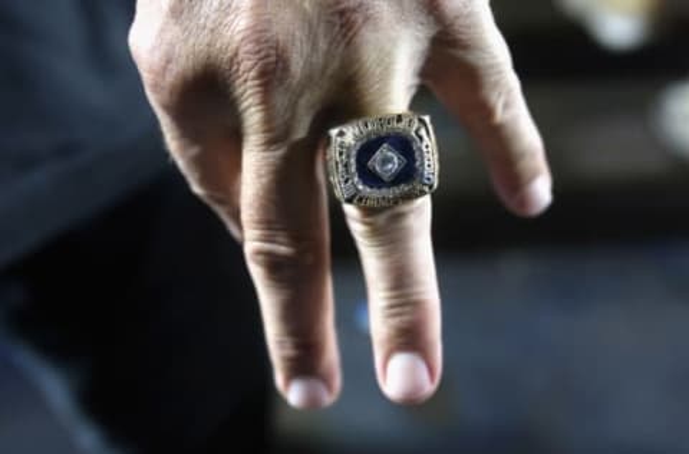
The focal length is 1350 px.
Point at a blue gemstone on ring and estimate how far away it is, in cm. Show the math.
Position in the image: (386, 161)
Edges: (356, 168), (415, 155)
Span in the image = sqrt((415 - 356)^2 + (168 - 155)^2) = 60 px
Actual span ≈ 1.4 cm
Distance from the camera = focal length * actual span / span in the image = 1350 * 1.4 / 60 = 31.5 cm
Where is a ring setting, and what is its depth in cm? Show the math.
Position in the image: (383, 160)
Edges: (329, 170), (437, 150)
Span in the image = sqrt((437 - 329)^2 + (170 - 150)^2) = 110 px
Actual span ≈ 2.6 cm
Distance from the camera = focal length * actual span / span in the image = 1350 * 2.6 / 110 = 31.9 cm
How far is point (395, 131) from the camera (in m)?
0.316
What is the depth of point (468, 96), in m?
0.346
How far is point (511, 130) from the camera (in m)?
0.356
